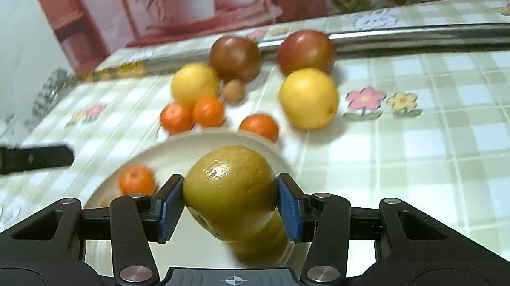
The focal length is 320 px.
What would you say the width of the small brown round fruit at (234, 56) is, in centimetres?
Maybe 6.5 centimetres.

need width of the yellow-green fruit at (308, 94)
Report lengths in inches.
roughly 2.1 inches

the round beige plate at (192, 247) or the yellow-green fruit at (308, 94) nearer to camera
The round beige plate.

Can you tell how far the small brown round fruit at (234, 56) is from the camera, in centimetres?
About 38.9 centimetres from the camera.

